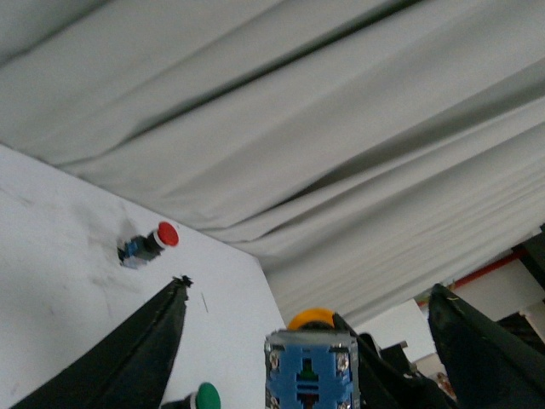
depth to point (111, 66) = 307 mm.
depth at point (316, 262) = 1039 mm.
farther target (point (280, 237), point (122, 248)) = Point (280, 237).
